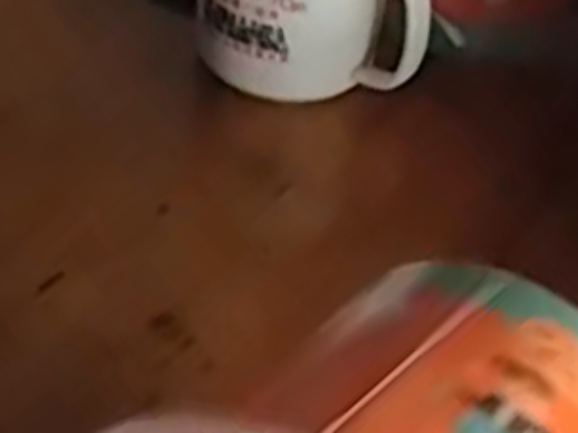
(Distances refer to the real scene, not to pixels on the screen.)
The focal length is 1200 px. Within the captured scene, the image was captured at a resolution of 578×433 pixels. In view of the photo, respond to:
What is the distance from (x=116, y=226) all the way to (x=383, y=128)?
0.166m

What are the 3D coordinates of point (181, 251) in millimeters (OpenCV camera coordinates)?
(-49, 16, 549)

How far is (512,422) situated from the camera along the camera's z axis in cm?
31.8

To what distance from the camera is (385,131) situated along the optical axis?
2.138 feet

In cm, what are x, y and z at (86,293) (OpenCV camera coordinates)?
(-9.0, 3.4, 53.3)

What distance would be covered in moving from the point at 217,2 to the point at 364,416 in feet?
1.186

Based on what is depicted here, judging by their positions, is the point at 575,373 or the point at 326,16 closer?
the point at 575,373

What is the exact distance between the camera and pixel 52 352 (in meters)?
0.507

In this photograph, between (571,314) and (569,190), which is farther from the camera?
(569,190)

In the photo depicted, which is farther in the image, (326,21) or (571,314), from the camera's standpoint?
(326,21)

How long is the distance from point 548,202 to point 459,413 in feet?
1.131

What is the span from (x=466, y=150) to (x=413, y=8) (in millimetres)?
92

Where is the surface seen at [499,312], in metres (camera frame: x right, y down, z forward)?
(0.064, 0.029, 0.362)

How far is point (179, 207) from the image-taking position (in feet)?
1.880

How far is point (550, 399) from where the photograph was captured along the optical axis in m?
0.335

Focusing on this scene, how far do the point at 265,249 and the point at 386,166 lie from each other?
102 mm

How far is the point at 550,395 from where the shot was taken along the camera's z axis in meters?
0.336

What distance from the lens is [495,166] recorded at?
65.1 cm

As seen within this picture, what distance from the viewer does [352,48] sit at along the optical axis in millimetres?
638

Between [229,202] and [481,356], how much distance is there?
0.269 metres

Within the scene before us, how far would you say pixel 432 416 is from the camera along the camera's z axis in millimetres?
307
